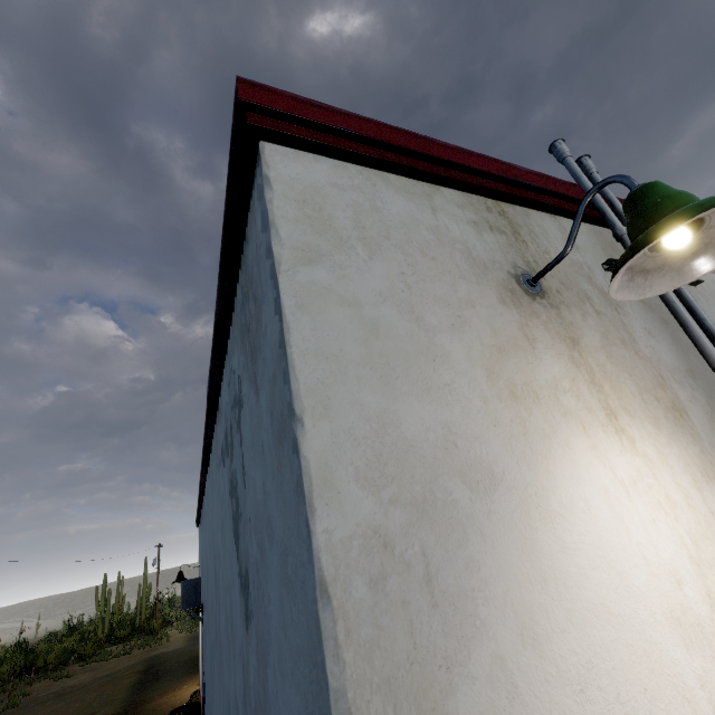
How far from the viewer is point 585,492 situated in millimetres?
1140

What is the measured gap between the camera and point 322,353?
40.4 inches

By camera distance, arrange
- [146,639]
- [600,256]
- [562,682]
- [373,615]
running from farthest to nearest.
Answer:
[146,639] > [600,256] > [562,682] > [373,615]

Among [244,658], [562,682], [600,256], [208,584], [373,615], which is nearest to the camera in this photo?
[373,615]

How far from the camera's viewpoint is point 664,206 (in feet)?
3.62

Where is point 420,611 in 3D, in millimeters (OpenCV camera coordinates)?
(139, 559, 786)

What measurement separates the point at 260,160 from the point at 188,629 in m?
45.1

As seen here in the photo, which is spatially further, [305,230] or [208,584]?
[208,584]

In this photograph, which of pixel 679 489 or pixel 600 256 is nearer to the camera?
pixel 679 489

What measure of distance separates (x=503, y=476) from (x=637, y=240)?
0.82 metres

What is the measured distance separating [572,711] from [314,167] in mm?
1831

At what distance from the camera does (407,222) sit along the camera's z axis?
1.52 metres

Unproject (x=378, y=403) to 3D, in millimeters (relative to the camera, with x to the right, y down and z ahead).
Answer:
(59, 131, 1013)

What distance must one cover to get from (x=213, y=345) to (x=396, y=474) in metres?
2.26

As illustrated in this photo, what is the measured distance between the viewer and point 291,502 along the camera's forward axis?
0.95 metres

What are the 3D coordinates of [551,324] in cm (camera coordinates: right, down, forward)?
(84, -14, 154)

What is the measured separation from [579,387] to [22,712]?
2623cm

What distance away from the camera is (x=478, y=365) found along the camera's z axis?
4.08 feet

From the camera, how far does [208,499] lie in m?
5.51

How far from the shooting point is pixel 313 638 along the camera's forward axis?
2.53 ft

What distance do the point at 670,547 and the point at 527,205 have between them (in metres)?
1.71

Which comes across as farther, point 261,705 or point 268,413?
point 261,705

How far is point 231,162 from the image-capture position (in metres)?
1.58
